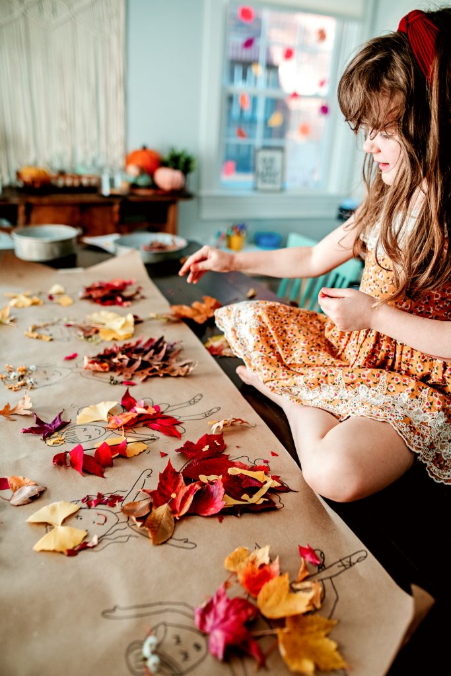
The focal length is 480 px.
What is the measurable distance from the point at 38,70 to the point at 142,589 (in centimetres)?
299

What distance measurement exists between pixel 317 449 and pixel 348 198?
3432 millimetres

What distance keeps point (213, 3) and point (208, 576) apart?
3.33 metres

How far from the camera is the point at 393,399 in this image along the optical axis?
2.51 ft

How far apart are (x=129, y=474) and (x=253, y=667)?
302 mm

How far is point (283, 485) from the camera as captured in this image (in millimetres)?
647

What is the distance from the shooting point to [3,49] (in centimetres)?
258

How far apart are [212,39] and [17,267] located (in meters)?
2.34

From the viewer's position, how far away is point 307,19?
331 cm

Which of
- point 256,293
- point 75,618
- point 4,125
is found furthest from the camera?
point 4,125

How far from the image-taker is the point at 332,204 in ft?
12.5

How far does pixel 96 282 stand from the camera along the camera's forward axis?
1391 mm

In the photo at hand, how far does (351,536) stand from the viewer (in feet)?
1.86

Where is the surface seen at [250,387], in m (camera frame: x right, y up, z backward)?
(0.05, -0.09, -0.92)

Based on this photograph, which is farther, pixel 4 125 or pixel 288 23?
pixel 288 23

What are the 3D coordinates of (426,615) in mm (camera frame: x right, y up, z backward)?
(197, -271, -466)

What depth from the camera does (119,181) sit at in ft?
9.37

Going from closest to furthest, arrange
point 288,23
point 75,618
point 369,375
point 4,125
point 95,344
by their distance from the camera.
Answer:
1. point 75,618
2. point 369,375
3. point 95,344
4. point 4,125
5. point 288,23

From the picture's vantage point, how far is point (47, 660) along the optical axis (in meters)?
0.42

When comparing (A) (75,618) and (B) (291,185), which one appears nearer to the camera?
(A) (75,618)

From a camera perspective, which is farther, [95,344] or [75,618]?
[95,344]

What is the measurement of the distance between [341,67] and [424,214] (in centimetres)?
318

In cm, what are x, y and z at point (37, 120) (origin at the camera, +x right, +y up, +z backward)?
(-110, 127, -279)
